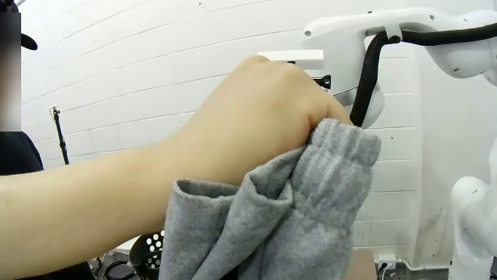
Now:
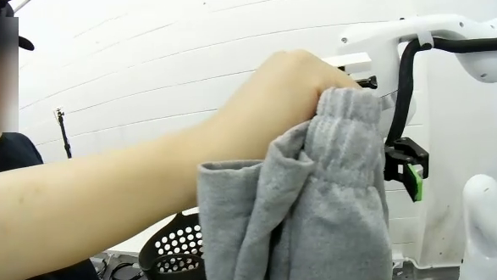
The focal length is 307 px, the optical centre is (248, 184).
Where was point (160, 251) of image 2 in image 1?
[151, 248]
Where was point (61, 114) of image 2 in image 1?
[57, 112]
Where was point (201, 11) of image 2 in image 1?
[197, 11]
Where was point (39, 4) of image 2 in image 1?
[40, 0]
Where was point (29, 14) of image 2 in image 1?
[26, 11]
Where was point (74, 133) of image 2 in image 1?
[70, 131]
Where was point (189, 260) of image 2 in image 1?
hidden
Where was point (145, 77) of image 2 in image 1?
[140, 76]
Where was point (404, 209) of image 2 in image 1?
[396, 210]
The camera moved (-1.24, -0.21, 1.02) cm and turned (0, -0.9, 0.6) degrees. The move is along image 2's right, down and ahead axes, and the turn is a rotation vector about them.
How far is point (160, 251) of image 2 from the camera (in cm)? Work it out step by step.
Same point in image 1: (151, 248)
Lens distortion: too large to triangulate
Depth ≈ 69.5 cm
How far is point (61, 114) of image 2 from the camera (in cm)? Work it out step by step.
Same point in image 1: (57, 112)
Lens distortion: too large to triangulate
Depth ≈ 164.3 cm
